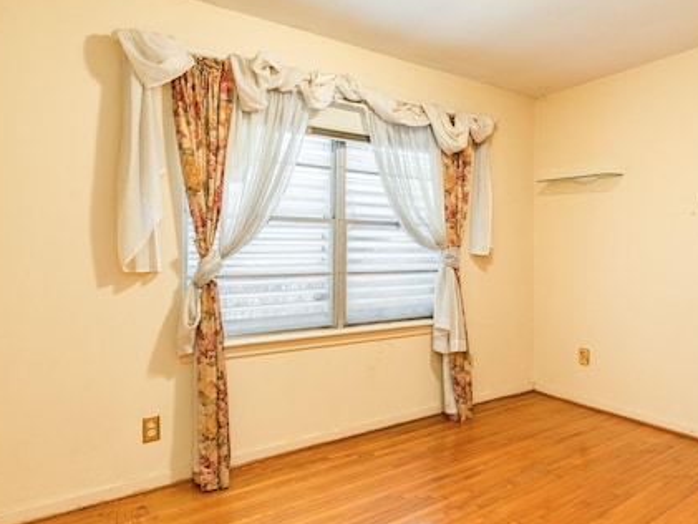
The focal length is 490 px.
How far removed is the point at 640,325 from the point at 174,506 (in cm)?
299

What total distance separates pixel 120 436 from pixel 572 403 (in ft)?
9.95

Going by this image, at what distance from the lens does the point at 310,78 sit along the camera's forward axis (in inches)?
109

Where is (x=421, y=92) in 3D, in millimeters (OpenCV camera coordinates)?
(511, -1168, 3303)

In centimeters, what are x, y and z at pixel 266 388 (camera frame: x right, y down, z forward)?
(-45, 70, 280)

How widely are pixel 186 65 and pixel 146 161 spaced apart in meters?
0.50

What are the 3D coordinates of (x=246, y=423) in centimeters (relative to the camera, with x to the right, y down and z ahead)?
(-54, 88, 275)

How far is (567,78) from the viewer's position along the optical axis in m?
3.44

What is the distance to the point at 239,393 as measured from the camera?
2728 millimetres

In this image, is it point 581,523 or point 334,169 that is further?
point 334,169

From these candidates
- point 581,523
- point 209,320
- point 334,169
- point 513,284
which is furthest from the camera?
point 513,284

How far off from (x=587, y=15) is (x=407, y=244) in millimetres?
1729

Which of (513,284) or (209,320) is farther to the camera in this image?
(513,284)

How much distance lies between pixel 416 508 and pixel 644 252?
227 cm

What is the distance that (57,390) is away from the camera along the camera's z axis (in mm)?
2305

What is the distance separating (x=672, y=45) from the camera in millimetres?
2797

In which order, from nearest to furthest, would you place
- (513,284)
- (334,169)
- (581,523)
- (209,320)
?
(581,523) < (209,320) < (334,169) < (513,284)

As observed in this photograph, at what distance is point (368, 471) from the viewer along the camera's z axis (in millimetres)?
2623

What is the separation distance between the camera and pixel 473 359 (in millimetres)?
3606

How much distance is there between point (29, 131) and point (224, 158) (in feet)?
2.61

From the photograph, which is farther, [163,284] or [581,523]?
[163,284]

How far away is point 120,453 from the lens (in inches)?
95.7

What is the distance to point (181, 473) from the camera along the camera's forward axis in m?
2.58
